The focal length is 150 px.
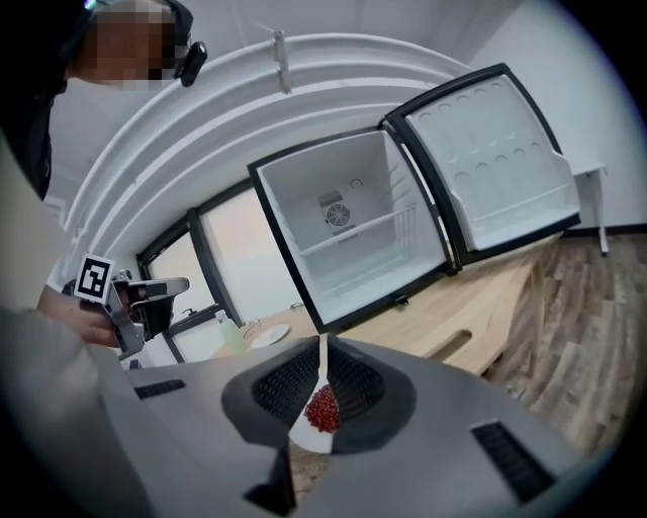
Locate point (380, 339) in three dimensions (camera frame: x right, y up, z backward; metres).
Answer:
(0.114, -0.155, -0.274)

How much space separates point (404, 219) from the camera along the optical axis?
0.455 metres

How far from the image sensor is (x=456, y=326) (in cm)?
19.8

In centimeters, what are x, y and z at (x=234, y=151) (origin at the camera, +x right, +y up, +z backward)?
(-61.1, 75.8, -82.9)

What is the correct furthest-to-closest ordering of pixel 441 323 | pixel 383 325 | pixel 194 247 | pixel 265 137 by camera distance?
pixel 194 247 → pixel 265 137 → pixel 383 325 → pixel 441 323

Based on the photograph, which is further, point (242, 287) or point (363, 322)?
point (242, 287)

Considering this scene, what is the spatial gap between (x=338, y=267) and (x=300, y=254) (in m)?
0.214

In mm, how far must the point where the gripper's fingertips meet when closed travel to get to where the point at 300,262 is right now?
255

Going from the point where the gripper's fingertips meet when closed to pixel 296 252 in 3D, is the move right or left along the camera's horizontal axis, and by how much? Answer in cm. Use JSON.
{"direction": "left", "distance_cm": 5.7}

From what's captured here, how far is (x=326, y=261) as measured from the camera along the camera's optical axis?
550 millimetres

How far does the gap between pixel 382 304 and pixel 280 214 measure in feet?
1.081

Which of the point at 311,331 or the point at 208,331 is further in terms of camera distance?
the point at 208,331

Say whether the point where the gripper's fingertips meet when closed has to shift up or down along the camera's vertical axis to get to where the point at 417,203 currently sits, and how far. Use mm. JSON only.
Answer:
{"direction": "up", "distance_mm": 216}

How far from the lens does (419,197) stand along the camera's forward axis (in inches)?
14.29

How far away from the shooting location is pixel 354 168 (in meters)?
0.508

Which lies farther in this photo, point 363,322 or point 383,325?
point 363,322

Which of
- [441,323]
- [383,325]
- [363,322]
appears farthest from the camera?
[363,322]

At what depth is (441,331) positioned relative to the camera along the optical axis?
0.209 m

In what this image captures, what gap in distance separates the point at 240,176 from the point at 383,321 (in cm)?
133.8

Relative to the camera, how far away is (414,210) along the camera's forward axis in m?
0.397

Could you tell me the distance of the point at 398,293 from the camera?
0.355m

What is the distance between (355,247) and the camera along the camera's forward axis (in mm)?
556

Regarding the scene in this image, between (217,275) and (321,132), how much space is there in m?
1.384

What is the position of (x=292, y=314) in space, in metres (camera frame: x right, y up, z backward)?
(-0.141, -0.246, -0.686)

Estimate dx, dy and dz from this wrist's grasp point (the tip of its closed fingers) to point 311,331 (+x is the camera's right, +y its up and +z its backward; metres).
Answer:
(-0.027, -0.158, -0.332)

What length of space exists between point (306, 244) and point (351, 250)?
164 mm

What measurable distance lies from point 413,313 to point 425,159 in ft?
1.215
